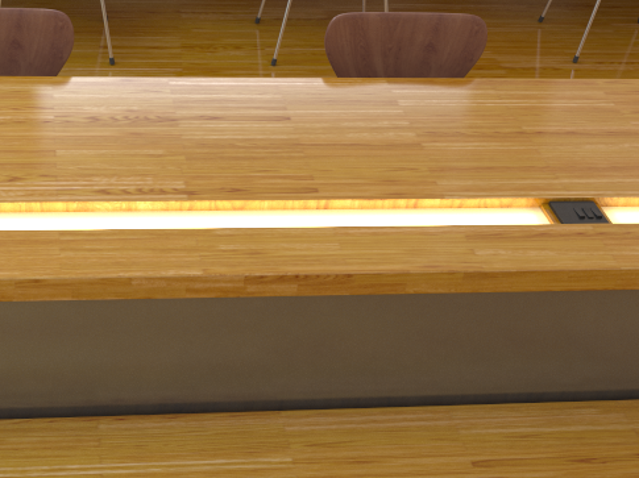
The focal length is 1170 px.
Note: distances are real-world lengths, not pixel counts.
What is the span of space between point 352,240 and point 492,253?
0.82 feet

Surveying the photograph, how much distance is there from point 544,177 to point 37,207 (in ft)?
3.30

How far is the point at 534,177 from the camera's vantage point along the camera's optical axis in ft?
7.86

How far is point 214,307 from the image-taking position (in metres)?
2.03

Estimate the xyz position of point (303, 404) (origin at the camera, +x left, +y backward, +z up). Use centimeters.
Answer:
(3, -220, -31)

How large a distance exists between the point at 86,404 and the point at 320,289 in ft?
1.58

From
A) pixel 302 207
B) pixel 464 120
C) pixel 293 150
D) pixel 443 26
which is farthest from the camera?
pixel 443 26

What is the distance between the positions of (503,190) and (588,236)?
0.20 m

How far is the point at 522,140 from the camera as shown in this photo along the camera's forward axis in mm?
2523

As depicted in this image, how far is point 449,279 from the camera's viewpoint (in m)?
2.09

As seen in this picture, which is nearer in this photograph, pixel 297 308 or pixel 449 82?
pixel 297 308

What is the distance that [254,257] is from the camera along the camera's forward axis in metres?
2.04

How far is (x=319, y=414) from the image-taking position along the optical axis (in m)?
2.19

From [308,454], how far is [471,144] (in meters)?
0.77

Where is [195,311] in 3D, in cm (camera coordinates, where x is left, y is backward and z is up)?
(22, -203, -13)

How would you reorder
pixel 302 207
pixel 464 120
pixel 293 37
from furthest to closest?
pixel 293 37, pixel 464 120, pixel 302 207

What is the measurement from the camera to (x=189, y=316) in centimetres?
203

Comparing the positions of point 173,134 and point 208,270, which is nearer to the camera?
point 208,270

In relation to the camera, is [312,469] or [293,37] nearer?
[312,469]

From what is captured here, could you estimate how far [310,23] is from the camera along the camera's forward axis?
447 cm

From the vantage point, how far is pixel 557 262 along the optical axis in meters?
2.14

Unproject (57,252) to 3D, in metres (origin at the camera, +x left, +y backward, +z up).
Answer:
(0.45, -1.98, -0.02)

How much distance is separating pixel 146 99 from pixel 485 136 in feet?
2.35
